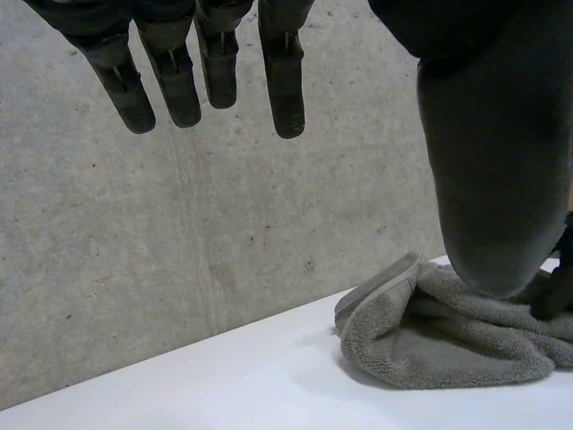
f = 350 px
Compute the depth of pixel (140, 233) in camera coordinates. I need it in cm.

Maybe 56.4 centimetres.

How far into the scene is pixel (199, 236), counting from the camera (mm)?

Estimated at 609 millimetres.

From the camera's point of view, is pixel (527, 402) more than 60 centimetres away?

no

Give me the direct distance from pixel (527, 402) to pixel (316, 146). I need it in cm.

Estimated: 54.7 centimetres.

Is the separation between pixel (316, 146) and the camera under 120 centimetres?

yes

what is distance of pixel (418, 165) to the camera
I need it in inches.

About 34.3 inches from the camera.

